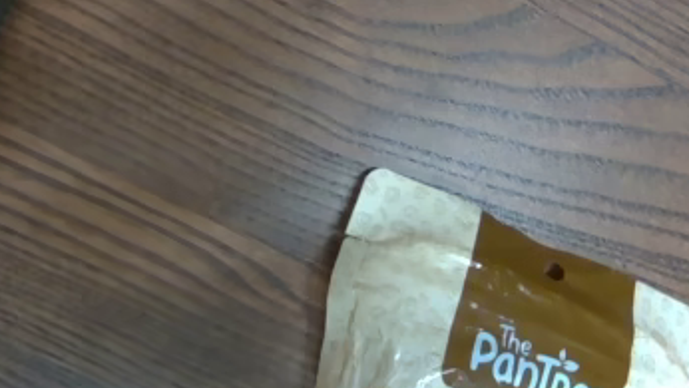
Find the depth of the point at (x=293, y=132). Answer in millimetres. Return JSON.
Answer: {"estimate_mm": 234}
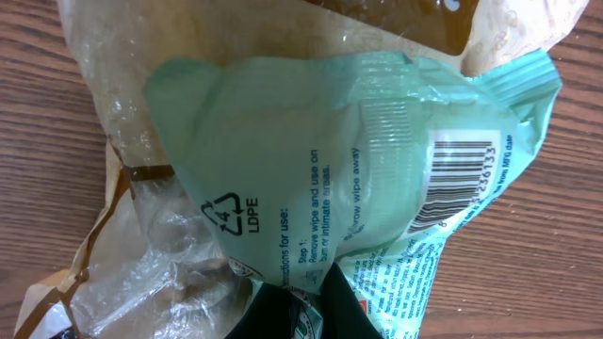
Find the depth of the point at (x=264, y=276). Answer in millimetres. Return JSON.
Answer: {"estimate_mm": 85}
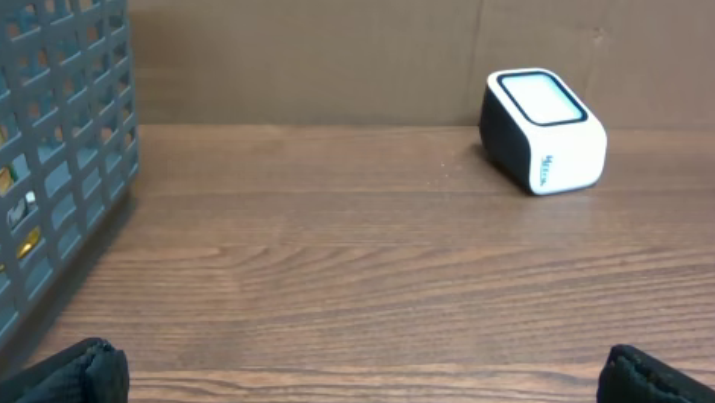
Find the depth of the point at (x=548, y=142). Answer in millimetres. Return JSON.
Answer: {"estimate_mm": 459}
